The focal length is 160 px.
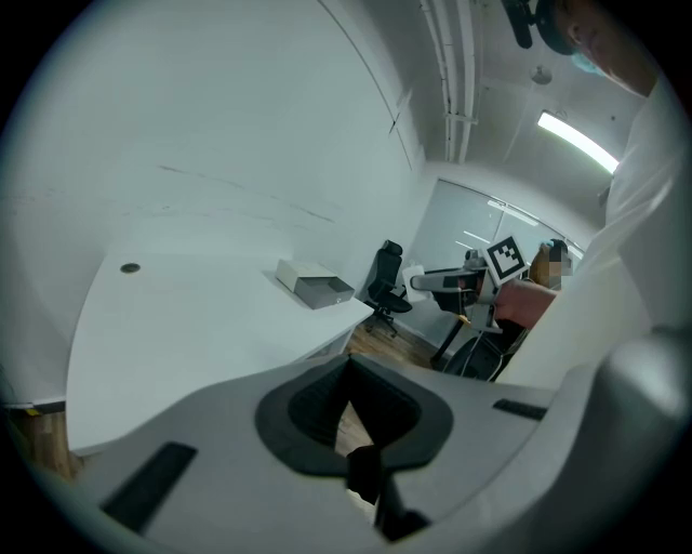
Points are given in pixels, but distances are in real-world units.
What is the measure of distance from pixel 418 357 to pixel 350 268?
1.372 metres

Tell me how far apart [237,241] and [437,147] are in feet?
10.292

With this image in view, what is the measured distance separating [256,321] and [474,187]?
298.0cm

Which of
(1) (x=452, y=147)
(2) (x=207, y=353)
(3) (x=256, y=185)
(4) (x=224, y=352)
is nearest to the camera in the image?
(2) (x=207, y=353)

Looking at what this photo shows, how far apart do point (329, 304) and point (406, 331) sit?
2.130 meters

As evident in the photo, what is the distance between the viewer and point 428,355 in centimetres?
190.3

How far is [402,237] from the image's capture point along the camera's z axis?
8.012 ft

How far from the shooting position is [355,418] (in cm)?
81.2

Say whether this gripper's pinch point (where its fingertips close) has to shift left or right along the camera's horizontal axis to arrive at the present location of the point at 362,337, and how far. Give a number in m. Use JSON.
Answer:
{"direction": "right", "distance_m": 0.172}

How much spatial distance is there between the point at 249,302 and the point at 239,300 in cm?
2.8

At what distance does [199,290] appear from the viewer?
1.153ft

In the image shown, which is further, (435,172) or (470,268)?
(435,172)

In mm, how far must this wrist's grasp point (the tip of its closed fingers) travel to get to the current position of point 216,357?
285

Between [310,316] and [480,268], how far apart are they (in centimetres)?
43.6

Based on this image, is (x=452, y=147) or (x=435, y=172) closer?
(x=452, y=147)

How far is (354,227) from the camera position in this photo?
1372 millimetres

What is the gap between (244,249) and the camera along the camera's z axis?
2.189 ft

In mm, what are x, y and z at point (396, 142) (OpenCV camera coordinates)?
(475, -1285, 1277)

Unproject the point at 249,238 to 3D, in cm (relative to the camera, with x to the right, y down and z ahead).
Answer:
(-43.9, -16.8, 66.3)

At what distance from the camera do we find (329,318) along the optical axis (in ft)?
1.672

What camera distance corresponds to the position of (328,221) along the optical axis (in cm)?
106.4

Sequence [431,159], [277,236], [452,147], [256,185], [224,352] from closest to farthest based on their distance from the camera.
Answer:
[224,352]
[256,185]
[277,236]
[452,147]
[431,159]

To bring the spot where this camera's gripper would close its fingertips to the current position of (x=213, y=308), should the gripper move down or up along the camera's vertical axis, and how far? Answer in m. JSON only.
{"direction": "down", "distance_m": 0.027}

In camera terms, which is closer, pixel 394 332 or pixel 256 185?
pixel 256 185

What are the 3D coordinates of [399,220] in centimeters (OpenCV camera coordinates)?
(77.8, -82.2, 228.0)

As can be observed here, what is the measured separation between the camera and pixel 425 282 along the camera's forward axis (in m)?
0.259

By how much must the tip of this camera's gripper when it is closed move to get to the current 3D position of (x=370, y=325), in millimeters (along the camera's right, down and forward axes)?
(300, 597, 1970)
